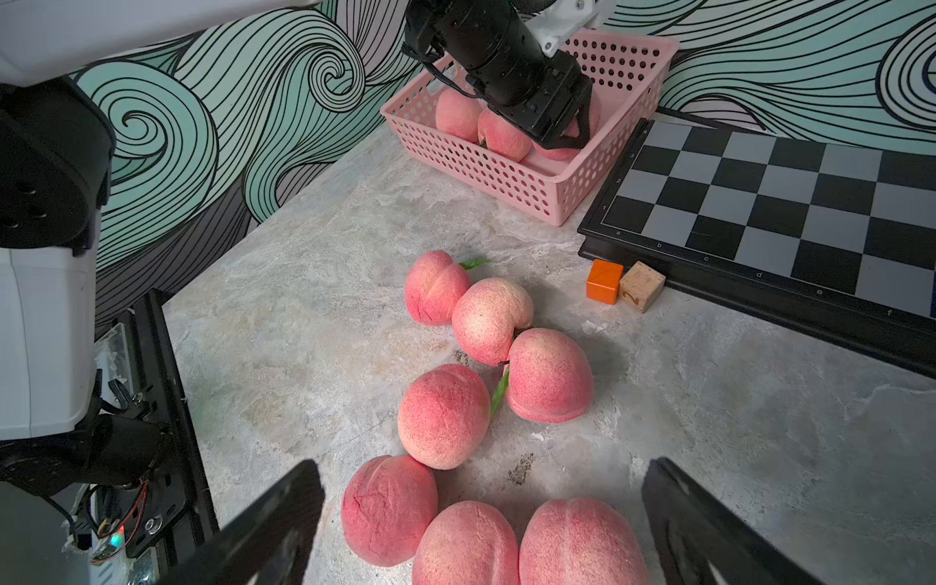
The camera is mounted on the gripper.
[request] If I nudge the pale wooden cube at pixel (641, 283) horizontally to decrease its separation from the gripper, does it move left or right?
[reply] left
[request] Suppose a hand presses on the camera-view left side of the pale wooden cube at pixel (641, 283) and shoves it sideways; will the pale wooden cube at pixel (641, 283) go toward the gripper or away from the gripper?
[reply] away from the gripper
